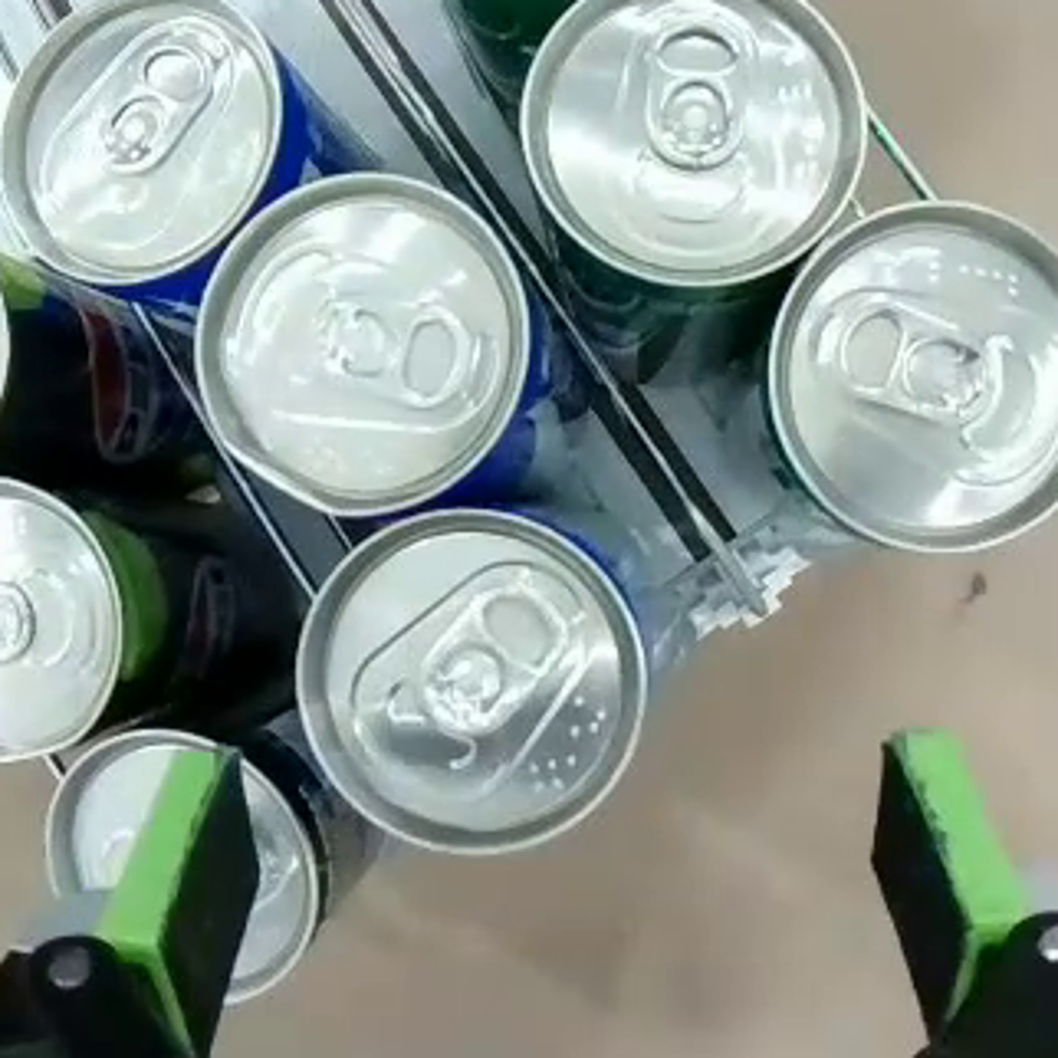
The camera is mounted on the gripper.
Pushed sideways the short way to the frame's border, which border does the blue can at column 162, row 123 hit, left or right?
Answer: left
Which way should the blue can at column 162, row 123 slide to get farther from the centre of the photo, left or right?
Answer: left
